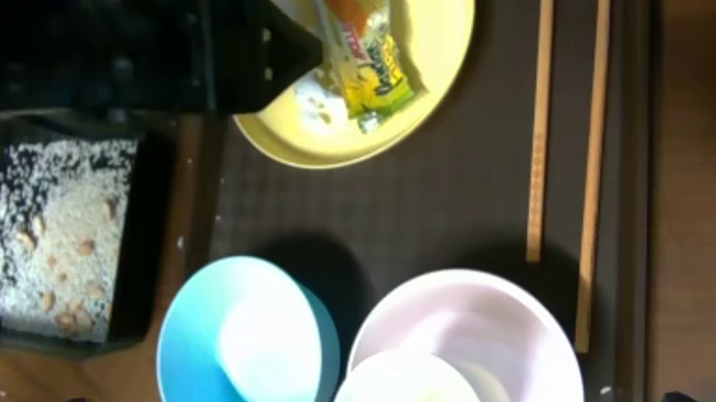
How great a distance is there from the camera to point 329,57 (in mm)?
407

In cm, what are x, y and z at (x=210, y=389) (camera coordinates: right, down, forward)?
(-9.6, 12.3, 39.1)

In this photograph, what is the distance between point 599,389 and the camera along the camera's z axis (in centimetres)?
30.2

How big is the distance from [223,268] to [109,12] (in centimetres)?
15.9

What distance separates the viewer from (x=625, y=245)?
310 mm

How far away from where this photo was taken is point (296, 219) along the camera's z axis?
16.07 inches

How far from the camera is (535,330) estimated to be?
0.955 ft

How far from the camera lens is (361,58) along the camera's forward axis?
400 millimetres

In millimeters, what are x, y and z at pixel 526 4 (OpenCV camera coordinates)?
(100, -117, 365)

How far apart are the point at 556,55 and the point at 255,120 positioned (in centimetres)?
20.4

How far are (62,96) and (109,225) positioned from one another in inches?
8.60

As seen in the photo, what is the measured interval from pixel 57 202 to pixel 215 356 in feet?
0.74

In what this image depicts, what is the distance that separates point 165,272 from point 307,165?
0.476 feet

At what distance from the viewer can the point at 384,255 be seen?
1.223 feet

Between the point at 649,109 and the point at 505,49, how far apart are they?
3.53 inches

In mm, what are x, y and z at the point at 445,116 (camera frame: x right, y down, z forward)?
(54, -51, 374)

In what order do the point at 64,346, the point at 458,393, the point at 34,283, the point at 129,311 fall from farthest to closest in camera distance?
1. the point at 34,283
2. the point at 64,346
3. the point at 129,311
4. the point at 458,393

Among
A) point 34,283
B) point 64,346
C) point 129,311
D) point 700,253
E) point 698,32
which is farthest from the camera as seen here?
point 34,283

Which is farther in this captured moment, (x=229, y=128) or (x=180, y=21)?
(x=229, y=128)

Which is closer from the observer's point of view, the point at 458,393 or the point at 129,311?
the point at 458,393

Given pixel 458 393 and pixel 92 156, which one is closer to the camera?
pixel 458 393

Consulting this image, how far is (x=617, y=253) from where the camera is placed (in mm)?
312

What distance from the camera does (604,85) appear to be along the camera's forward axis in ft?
1.09
